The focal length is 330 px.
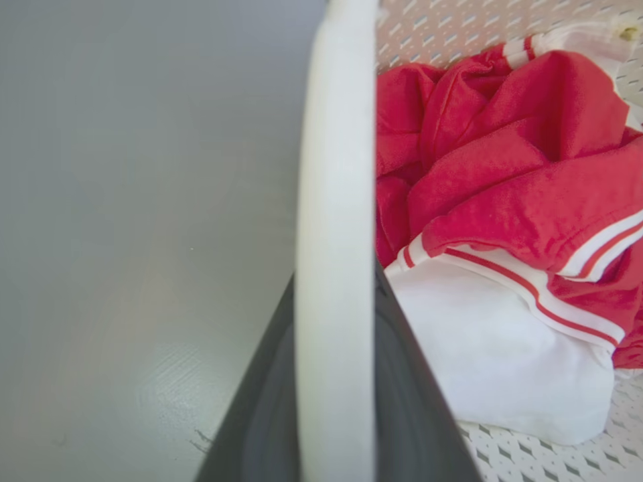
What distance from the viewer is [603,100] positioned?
0.124m

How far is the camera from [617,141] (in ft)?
0.428

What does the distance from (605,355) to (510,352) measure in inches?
1.73

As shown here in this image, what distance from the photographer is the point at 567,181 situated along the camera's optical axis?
120 millimetres

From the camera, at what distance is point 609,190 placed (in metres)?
0.123

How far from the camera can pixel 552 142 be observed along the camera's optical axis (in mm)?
133

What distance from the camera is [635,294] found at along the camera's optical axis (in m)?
0.146

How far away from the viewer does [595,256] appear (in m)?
0.124

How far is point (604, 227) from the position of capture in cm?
12.3

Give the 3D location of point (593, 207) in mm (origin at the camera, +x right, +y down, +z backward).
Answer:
(106, -13, -122)

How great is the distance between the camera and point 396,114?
16.4cm

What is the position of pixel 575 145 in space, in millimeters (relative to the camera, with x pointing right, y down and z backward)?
(99, -37, -122)

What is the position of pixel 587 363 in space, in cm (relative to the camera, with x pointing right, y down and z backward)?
(12.2, 5.7, -14.5)
